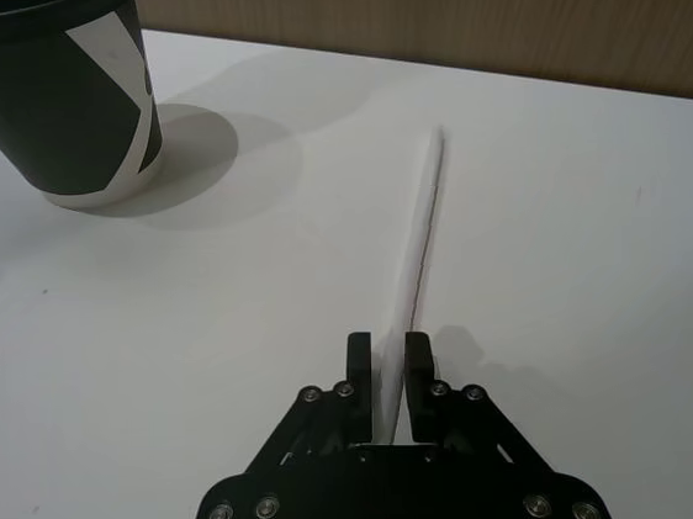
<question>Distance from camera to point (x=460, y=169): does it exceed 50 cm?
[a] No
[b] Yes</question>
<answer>a</answer>
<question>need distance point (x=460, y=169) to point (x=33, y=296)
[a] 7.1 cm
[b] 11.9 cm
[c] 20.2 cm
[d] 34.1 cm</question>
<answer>c</answer>
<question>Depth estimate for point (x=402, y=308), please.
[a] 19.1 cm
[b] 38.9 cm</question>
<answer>a</answer>
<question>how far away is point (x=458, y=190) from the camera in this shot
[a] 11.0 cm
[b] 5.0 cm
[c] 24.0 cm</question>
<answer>c</answer>
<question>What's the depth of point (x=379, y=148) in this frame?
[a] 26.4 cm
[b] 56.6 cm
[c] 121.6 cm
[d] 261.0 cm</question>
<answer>a</answer>
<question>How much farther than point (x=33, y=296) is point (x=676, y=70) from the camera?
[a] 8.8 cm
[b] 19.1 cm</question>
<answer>a</answer>
